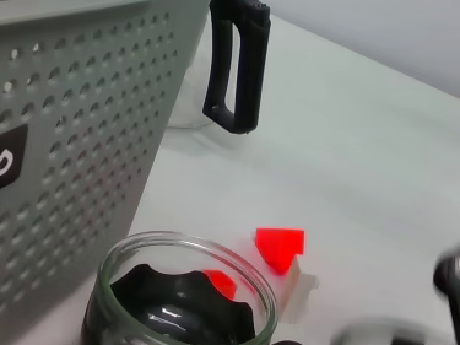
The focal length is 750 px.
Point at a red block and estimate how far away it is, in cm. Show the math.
Position in the image: (279, 246)
Endpoints: (279, 228), (279, 273)
Apparent size = 273 − 228 = 45 px
Actual size ≈ 2.5 cm
Depth = focal length × actual size ÷ apparent size = 750 × 2.5 ÷ 45 = 41.7 cm
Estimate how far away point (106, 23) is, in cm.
25.4
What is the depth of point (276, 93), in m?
0.69
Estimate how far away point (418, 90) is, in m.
0.85
